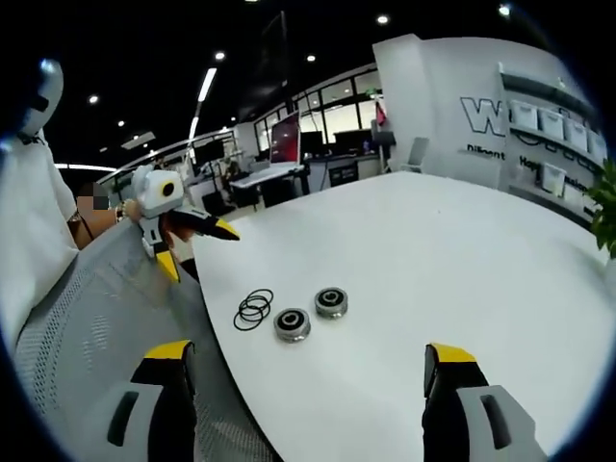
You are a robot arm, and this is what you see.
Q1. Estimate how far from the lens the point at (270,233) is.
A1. 0.503 m

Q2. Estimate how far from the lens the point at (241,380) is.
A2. 0.172 m

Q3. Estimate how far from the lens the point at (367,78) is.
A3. 2.444 m

